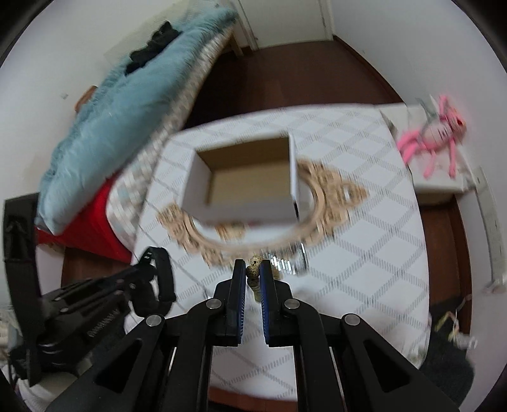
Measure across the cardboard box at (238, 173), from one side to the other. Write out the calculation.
True size ≈ 13.4 cm
Opposite edges: (237, 143), (240, 221)
Size in pixels = √((240 - 237)² + (221 - 143)²) = 78 px
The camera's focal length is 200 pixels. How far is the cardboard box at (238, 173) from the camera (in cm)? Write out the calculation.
Distance from the camera = focal length × true size / size in pixels = 200 × 13.4 / 78 = 34.4 cm
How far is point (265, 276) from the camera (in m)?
0.10
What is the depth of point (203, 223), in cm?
35.0
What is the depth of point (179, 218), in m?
0.37
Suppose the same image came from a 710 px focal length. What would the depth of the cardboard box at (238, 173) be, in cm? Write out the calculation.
Distance from the camera = focal length × true size / size in pixels = 710 × 13.4 / 78 = 122.0 cm
